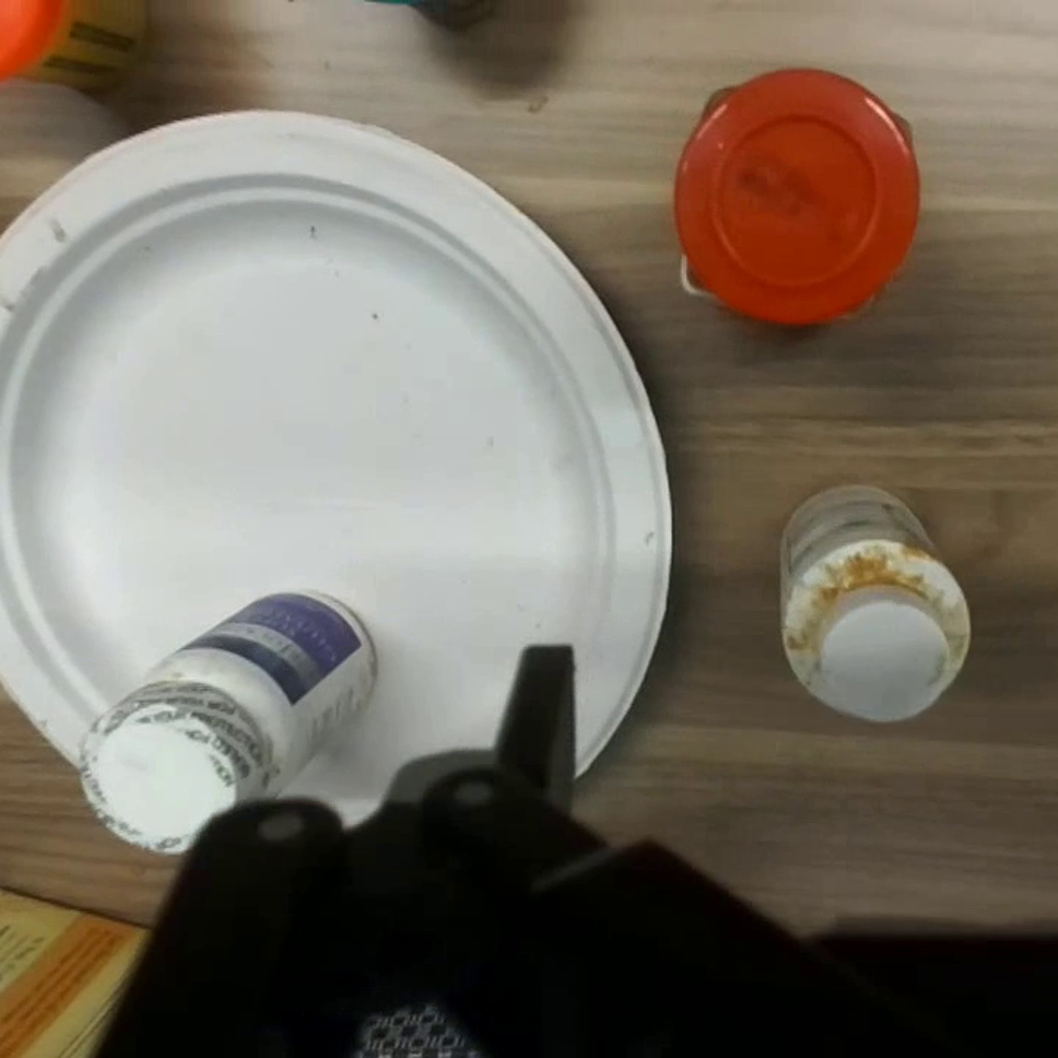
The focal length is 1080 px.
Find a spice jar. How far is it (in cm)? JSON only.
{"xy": [798, 171], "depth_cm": 18.9}
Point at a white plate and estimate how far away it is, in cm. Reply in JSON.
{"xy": [288, 387], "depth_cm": 31.5}
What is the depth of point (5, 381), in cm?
30.6
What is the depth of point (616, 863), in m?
0.10
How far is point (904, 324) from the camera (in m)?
0.30
